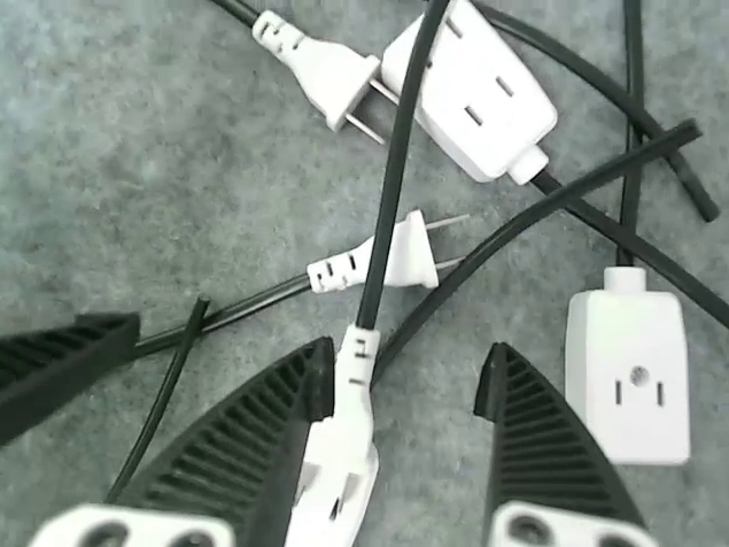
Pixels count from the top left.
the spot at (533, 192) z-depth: 16.7 cm
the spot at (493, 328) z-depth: 16.9 cm
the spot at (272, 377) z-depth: 11.2 cm
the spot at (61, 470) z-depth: 17.5 cm
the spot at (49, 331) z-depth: 11.8 cm
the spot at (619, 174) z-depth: 15.1 cm
